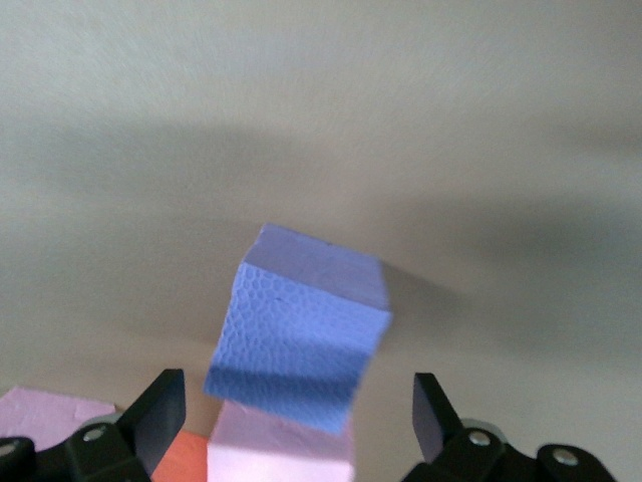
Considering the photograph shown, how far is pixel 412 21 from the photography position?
0.172m

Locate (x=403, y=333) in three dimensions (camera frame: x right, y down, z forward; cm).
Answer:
(4.4, 4.9, 21.4)

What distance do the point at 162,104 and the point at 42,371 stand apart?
172 millimetres

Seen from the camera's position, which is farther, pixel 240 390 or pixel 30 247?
pixel 30 247

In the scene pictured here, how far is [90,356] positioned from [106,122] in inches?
5.25

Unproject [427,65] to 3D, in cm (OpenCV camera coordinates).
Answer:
(4.7, -8.2, 17.7)

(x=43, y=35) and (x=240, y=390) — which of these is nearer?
(x=240, y=390)

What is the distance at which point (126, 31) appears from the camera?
0.578 ft

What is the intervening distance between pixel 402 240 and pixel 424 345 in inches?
2.46

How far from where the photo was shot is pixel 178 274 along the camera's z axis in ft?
0.683

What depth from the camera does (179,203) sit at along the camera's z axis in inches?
7.77

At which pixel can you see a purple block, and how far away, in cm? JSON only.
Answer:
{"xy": [301, 337], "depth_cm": 14.0}

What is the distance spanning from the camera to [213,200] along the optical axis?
19.7 centimetres

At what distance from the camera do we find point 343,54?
176 millimetres

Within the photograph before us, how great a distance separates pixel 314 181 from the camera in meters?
0.193

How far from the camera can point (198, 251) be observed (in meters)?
0.204

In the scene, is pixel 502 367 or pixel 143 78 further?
pixel 502 367

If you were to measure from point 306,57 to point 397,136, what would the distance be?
5.5 cm
